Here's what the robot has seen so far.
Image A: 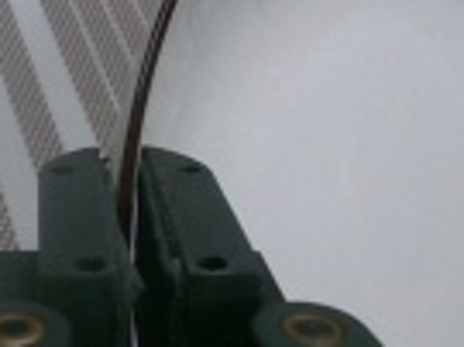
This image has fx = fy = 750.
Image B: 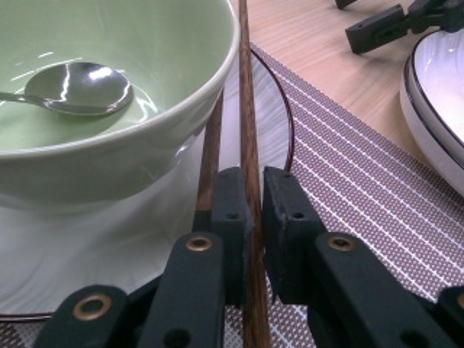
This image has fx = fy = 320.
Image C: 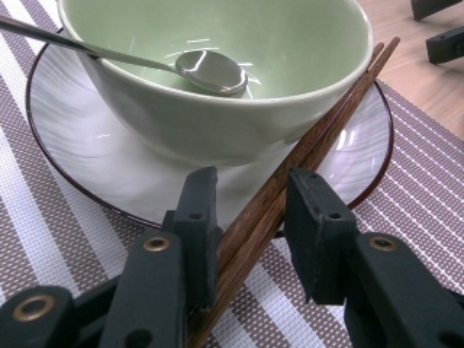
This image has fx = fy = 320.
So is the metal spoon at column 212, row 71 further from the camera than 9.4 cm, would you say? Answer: Yes.
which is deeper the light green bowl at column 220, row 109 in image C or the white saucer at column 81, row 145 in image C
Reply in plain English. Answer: Looks like the white saucer.
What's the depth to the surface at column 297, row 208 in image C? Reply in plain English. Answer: 8.8 cm from the camera.
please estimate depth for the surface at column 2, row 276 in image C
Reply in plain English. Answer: Depth: 11.9 cm.
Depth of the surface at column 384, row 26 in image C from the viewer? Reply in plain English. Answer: Approximately 30.1 cm.
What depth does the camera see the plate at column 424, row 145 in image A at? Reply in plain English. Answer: Looks like 20.4 cm.
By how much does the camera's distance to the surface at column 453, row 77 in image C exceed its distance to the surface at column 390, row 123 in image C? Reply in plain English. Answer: Depth difference is 10.5 cm.
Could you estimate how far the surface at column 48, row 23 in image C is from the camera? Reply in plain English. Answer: It's 21.7 cm away.
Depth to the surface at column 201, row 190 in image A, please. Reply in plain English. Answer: Maybe 9.6 cm.
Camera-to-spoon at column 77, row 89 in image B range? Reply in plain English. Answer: I'd say 14.3 cm.
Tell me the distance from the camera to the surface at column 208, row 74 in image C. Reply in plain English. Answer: Its depth is about 16.8 cm.
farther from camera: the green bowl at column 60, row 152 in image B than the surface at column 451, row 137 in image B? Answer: No.
